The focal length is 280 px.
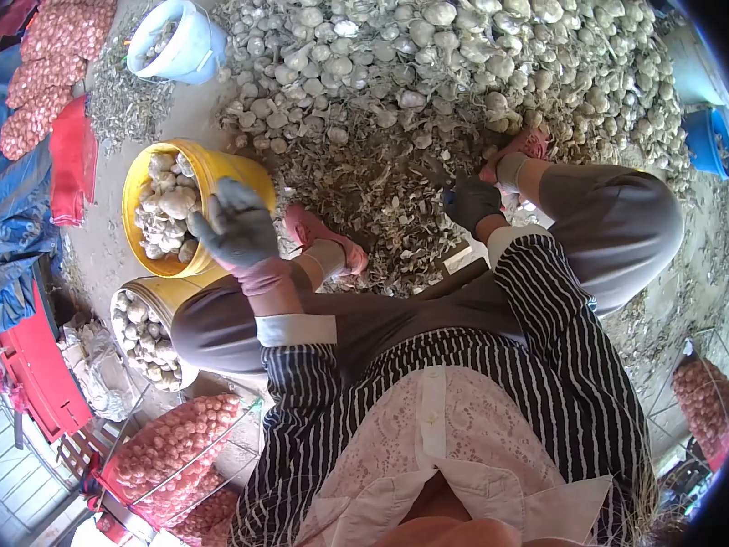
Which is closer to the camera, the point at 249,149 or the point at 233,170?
the point at 233,170

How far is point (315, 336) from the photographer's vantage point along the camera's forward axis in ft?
1.247

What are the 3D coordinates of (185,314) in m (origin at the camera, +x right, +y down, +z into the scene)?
(-0.280, 0.066, 0.373)

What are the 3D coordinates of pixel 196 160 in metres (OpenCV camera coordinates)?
(-0.305, -0.209, 0.417)

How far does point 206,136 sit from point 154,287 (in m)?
0.508

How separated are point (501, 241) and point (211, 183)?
0.488 m

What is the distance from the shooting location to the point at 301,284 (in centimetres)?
57.2

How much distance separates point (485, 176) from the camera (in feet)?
1.914

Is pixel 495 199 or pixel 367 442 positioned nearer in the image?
pixel 367 442

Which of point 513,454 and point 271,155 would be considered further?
point 271,155

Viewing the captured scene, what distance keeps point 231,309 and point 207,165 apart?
272 millimetres

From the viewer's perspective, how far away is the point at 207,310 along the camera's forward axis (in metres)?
0.382

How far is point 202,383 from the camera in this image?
1036 millimetres

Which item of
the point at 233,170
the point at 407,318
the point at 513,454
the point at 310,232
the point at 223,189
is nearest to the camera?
the point at 513,454

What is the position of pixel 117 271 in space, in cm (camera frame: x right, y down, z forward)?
(-115.3, -0.5, 93.0)

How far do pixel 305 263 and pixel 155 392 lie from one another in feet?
4.379

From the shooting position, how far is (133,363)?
508mm

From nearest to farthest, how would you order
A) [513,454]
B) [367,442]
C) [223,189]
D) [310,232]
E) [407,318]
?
[513,454], [367,442], [223,189], [407,318], [310,232]

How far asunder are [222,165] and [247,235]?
24.4cm

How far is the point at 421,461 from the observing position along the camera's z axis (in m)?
0.186

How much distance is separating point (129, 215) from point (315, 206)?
47.8 centimetres

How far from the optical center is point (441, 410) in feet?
0.775

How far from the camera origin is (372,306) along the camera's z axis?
49.6 centimetres
